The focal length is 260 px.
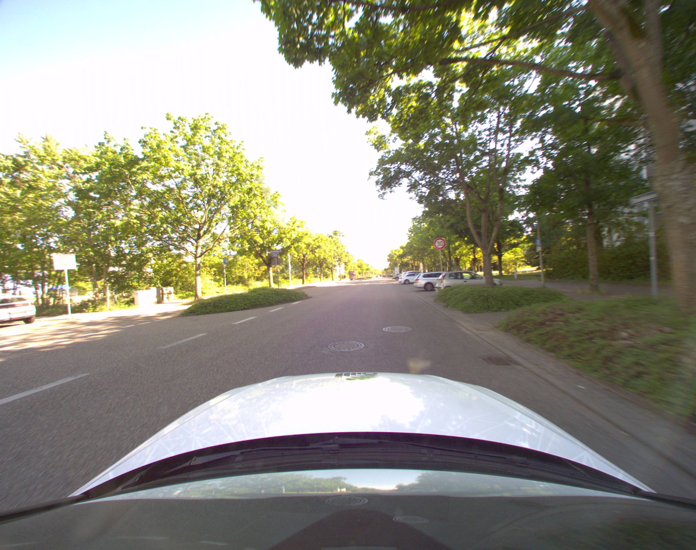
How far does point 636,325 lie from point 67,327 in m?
17.5

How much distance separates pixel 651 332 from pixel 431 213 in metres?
11.2

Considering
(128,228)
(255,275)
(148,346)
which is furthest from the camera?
(255,275)

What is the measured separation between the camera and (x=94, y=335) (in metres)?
8.57

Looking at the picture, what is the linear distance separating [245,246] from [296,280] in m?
18.9

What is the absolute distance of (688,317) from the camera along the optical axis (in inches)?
147

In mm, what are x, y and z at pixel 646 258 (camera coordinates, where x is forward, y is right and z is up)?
(12732, 14377, 727)

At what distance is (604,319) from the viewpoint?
162 inches

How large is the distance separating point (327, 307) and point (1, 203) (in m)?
15.8

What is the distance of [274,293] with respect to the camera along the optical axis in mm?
16076

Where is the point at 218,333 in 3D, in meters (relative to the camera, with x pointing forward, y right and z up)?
(7.54, -3.89, -1.71)

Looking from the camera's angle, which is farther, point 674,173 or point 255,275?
point 255,275

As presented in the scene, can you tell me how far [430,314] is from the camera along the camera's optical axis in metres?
9.38

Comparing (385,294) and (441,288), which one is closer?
(441,288)

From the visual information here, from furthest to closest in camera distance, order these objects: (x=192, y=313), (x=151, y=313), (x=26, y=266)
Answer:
1. (x=26, y=266)
2. (x=151, y=313)
3. (x=192, y=313)

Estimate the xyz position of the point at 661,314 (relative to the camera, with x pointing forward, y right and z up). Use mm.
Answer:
(3826, 4533, -587)

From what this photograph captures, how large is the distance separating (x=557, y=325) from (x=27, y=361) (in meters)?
10.9

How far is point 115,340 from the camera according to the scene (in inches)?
294

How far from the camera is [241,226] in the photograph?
2131 centimetres

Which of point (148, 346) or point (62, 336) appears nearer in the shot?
point (148, 346)

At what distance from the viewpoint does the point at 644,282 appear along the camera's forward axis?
1242 cm

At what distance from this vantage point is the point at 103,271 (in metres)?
16.6

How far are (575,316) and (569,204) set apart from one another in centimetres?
809
